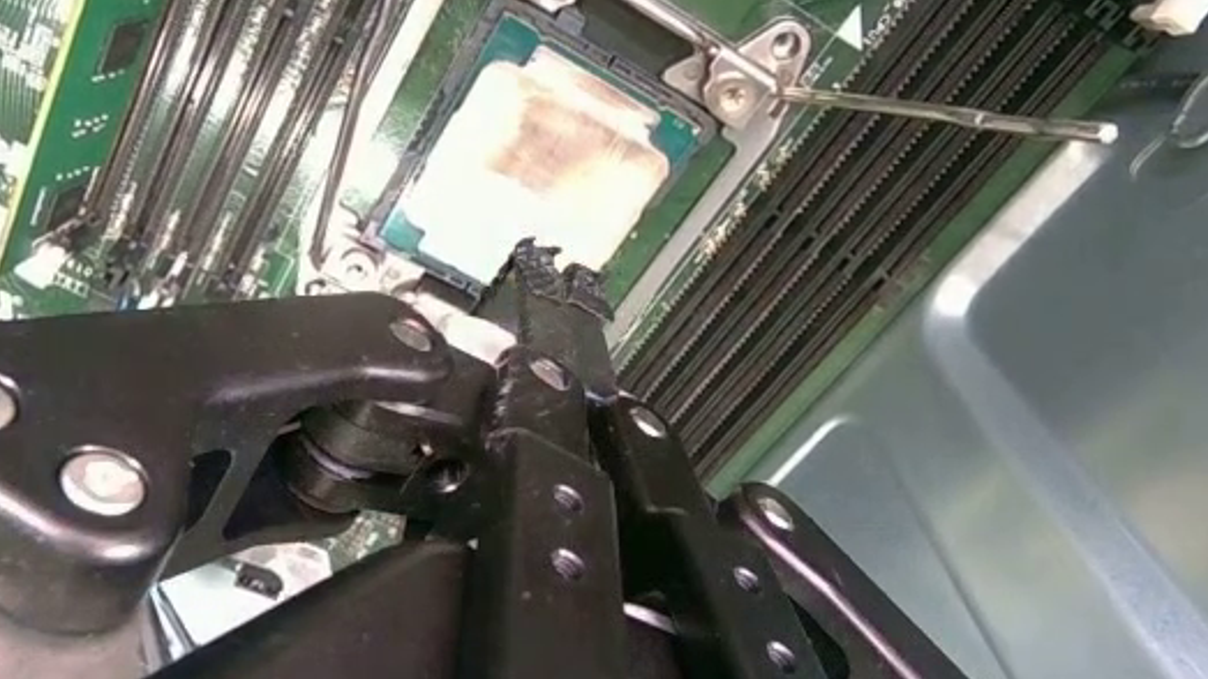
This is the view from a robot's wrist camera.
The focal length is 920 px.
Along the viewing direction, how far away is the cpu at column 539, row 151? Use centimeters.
18.0 centimeters.
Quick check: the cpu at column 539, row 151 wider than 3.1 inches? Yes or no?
No
